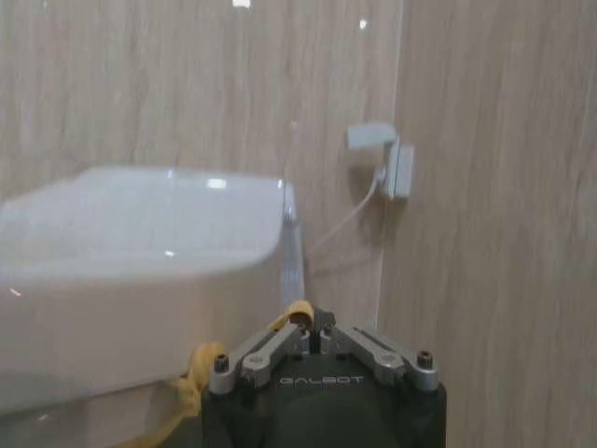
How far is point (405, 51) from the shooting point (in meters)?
0.82

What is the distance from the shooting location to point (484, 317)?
476 mm

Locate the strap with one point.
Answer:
(199,371)

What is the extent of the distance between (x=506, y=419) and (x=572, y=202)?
24.4cm

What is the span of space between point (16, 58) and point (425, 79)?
1024 mm

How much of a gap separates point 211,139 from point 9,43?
0.53 m

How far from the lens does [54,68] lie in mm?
763

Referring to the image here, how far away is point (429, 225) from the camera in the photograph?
672mm

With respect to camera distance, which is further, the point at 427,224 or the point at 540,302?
the point at 427,224

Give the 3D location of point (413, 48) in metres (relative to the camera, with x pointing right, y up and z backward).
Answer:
(0.290, 0.349, -0.779)

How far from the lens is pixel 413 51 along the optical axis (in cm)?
77.8

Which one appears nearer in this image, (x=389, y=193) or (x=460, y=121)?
(x=460, y=121)

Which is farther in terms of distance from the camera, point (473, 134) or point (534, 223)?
point (473, 134)

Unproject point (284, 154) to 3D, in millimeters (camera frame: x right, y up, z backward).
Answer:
(-49, 145, -803)

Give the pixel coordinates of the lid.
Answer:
(140, 243)

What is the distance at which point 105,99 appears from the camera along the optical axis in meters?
0.78

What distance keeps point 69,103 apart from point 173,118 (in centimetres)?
26.8

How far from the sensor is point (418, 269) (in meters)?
0.72

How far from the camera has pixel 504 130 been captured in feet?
1.46
